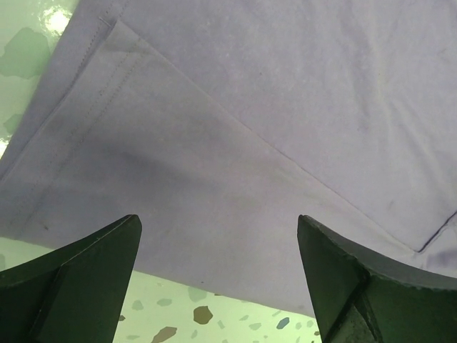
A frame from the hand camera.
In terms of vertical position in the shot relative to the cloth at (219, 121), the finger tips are further down.
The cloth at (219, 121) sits 0.08 m from the gripper's fingertips.
